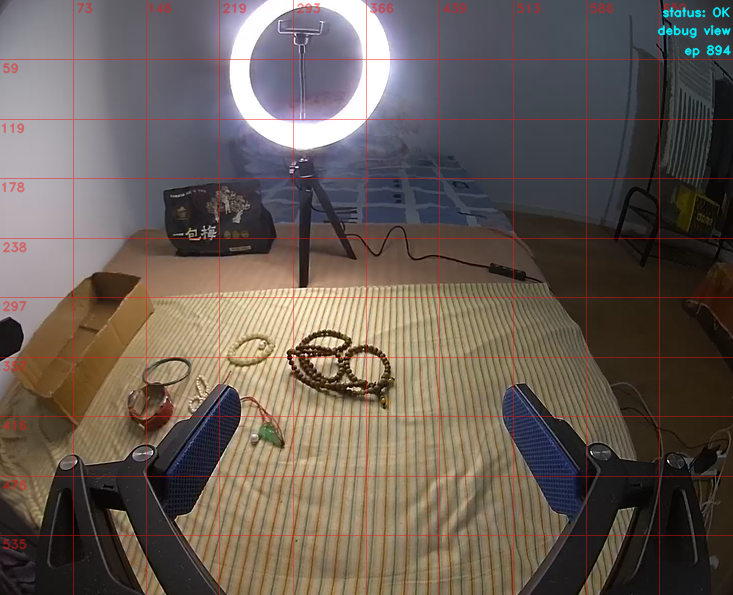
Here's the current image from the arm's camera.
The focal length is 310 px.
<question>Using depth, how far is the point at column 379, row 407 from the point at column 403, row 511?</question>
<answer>approximately 0.114 meters</answer>
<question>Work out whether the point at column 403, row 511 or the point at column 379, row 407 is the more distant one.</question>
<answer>the point at column 379, row 407</answer>
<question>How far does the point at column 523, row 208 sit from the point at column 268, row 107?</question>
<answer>approximately 1.670 meters</answer>
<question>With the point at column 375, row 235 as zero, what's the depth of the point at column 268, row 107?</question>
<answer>approximately -0.243 meters</answer>
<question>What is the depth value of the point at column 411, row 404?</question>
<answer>approximately 0.312 meters</answer>
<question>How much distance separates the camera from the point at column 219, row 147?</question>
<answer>approximately 1.032 meters</answer>
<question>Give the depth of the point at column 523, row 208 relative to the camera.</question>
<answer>approximately 1.636 meters</answer>
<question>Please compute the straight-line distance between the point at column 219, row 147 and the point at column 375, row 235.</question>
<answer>approximately 0.856 meters</answer>
